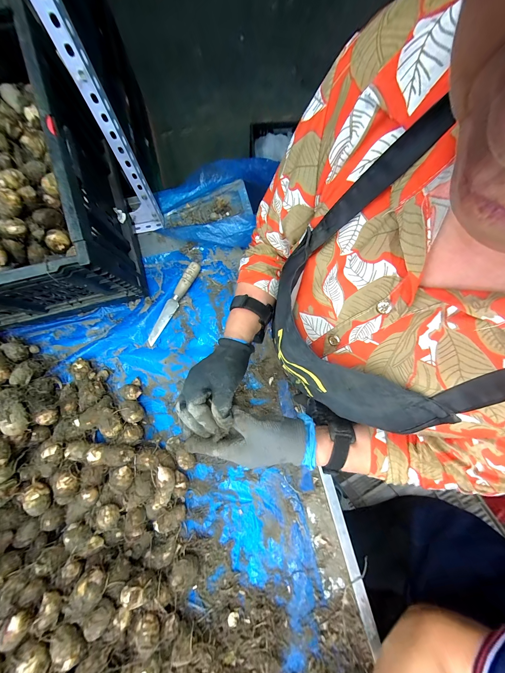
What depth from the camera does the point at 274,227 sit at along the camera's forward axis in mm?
328

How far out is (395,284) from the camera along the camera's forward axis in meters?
0.195

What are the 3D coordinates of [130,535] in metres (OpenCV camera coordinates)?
(-0.211, 0.344, 0.409)

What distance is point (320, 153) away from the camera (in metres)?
0.207

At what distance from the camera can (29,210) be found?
40.6cm

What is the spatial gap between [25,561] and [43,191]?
2.044ft

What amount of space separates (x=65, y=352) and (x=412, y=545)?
3.006 ft

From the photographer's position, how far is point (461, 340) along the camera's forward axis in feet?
0.565

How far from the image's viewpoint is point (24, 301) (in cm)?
43.4

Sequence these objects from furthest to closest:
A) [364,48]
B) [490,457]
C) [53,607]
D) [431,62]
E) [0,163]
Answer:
[0,163] → [53,607] → [490,457] → [364,48] → [431,62]

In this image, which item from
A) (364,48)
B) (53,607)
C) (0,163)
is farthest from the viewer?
(0,163)

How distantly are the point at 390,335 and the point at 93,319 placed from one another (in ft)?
1.937

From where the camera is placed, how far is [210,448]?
0.313m

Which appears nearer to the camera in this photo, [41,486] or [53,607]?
[53,607]

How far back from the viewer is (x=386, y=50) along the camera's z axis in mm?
153

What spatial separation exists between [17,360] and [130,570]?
1.483 ft

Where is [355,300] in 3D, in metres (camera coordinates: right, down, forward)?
(0.098, -0.034, 0.224)

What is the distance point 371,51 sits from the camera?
0.159 metres

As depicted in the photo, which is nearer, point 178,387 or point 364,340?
point 364,340

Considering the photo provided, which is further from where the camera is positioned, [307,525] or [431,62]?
[307,525]

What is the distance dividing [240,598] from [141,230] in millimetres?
798

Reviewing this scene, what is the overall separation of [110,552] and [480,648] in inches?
22.27

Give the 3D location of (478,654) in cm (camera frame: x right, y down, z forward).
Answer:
(30.7, 43.3, 32.2)
